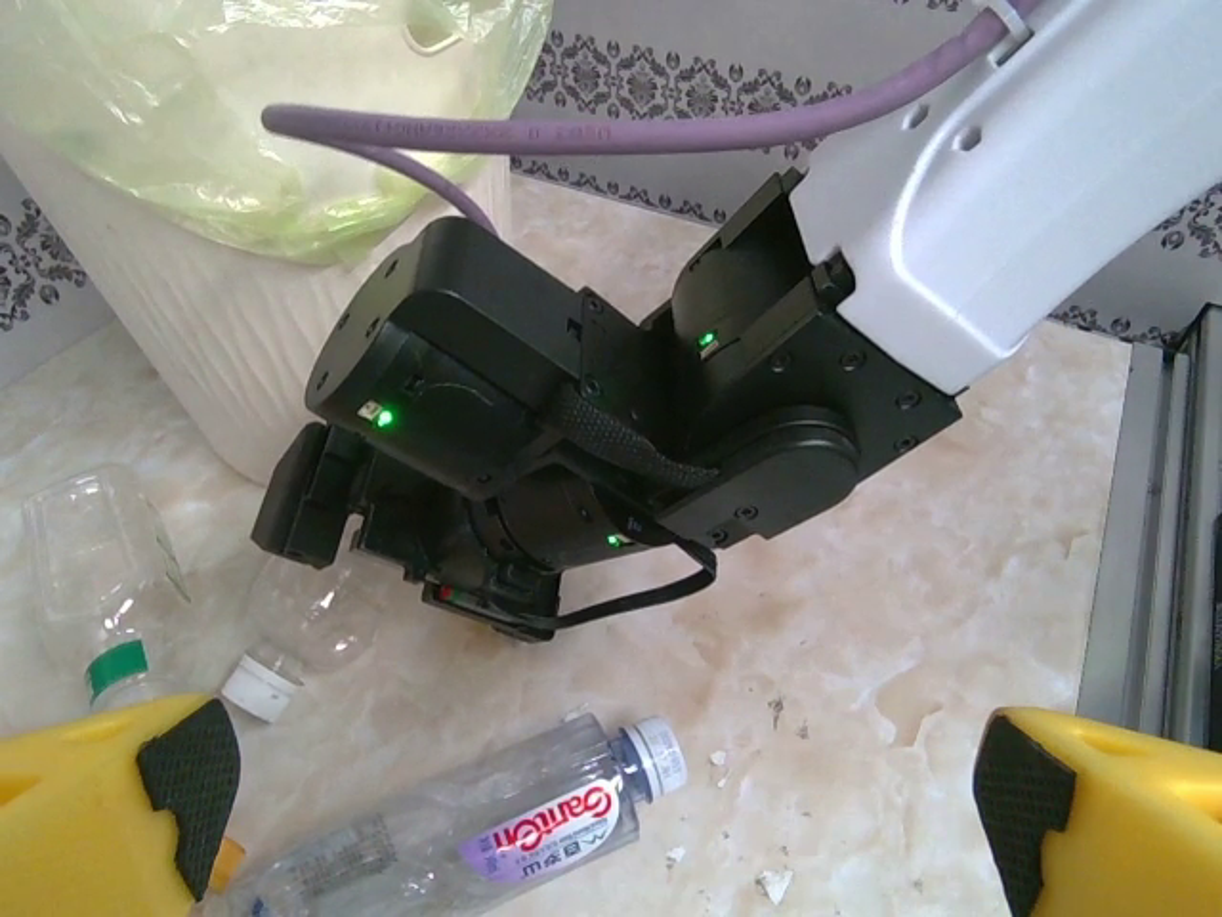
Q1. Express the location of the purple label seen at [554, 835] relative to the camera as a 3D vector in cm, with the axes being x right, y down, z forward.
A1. (-1.7, 14.3, 28.8)

